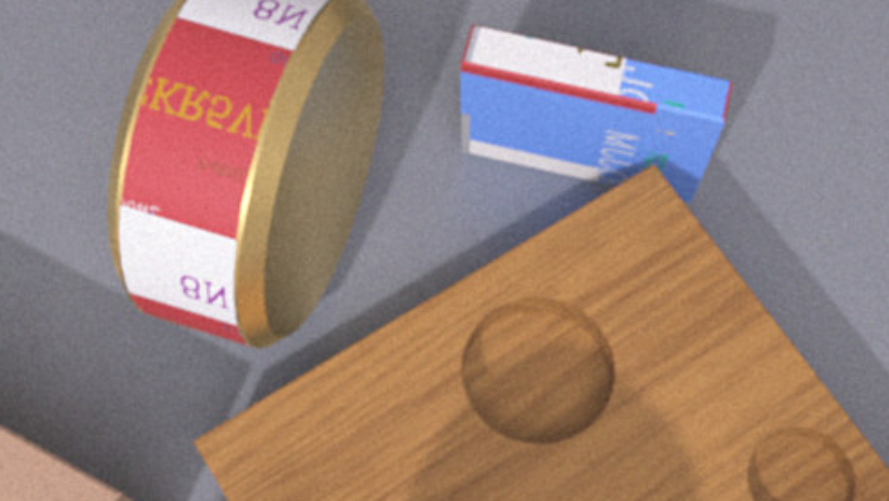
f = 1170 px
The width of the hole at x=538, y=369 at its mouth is 0.036 meters.
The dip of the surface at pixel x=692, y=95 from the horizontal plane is 0°.
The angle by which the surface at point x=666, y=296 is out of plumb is 90°.
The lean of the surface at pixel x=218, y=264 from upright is 35°.
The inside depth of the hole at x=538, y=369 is 0.011 meters.
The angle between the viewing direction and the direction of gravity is 23°.
